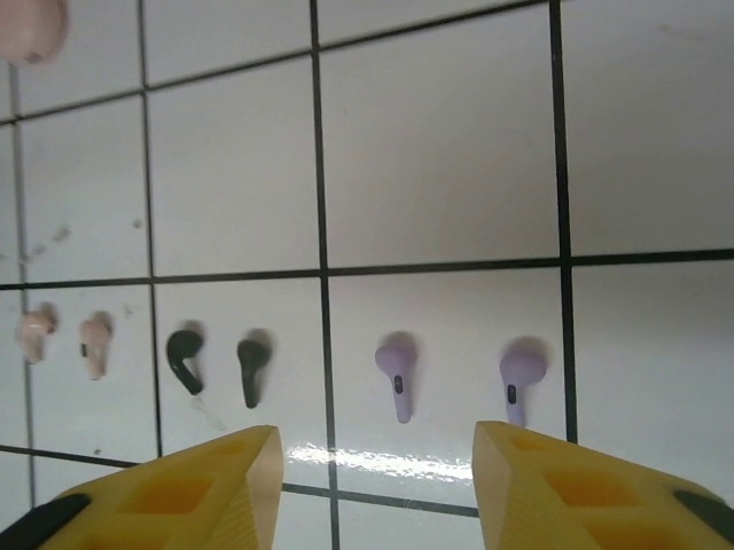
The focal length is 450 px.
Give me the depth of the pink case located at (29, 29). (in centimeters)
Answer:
24.4 centimeters
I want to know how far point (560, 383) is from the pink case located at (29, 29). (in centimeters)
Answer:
31.9 centimeters
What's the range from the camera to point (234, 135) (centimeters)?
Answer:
21.8 centimeters
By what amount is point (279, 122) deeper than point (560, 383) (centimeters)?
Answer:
3.9 centimeters
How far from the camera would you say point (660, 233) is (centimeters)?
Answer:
15.9 centimeters
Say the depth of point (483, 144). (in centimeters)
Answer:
17.9 centimeters
